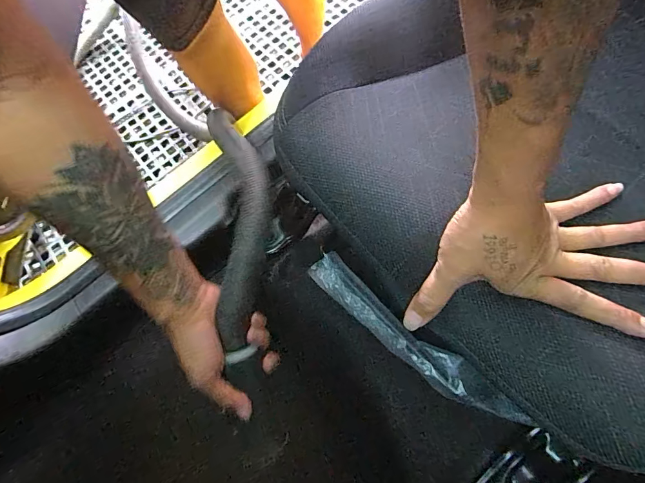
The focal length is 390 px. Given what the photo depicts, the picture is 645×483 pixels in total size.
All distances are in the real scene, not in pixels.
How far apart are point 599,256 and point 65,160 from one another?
398mm

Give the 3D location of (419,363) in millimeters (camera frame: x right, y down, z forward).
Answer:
(95, 119, 370)

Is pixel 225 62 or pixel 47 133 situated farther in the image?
pixel 225 62

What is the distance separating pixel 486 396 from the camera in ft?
1.140

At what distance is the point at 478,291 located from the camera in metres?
0.341

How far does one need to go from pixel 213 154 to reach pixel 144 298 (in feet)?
1.253

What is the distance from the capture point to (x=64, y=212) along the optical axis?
0.296 m

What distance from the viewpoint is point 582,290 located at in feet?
0.922

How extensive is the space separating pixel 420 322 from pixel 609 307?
0.447 ft

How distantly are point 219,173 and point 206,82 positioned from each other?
0.181 metres

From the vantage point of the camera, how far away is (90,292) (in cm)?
56.3

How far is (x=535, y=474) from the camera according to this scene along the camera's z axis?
370mm

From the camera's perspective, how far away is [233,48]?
653mm

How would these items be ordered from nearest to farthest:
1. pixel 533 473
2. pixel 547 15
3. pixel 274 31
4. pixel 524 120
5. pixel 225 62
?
pixel 547 15
pixel 524 120
pixel 533 473
pixel 225 62
pixel 274 31

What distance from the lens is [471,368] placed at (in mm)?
356

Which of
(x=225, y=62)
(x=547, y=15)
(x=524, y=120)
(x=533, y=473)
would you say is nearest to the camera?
(x=547, y=15)

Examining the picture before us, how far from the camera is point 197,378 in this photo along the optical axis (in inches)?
15.18

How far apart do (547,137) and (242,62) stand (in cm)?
58.7

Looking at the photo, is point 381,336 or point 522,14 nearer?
point 522,14

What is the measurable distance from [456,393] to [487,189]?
0.205m

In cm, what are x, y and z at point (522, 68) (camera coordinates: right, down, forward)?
(9.9, -8.5, 19.0)

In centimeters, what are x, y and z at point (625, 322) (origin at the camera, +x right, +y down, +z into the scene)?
(21.6, 5.8, 26.5)
